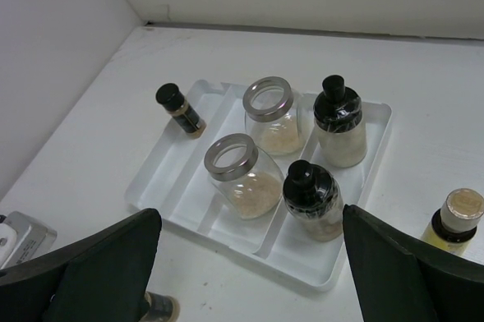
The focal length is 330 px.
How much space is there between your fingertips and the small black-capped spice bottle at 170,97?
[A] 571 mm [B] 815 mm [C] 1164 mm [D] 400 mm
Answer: D
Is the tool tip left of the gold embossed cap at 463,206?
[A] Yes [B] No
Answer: A
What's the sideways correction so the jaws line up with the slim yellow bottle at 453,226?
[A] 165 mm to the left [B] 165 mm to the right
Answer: B
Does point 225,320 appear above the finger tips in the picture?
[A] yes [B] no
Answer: B
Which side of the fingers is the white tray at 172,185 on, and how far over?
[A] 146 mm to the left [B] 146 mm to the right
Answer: A
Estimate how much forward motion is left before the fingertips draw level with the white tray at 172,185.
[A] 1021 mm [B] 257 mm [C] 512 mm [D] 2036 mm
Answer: B
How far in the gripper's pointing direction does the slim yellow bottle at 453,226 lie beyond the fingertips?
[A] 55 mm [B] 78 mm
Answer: A
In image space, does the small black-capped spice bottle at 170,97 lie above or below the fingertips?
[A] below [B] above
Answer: B
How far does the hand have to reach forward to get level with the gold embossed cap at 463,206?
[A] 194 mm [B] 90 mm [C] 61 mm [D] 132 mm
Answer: C
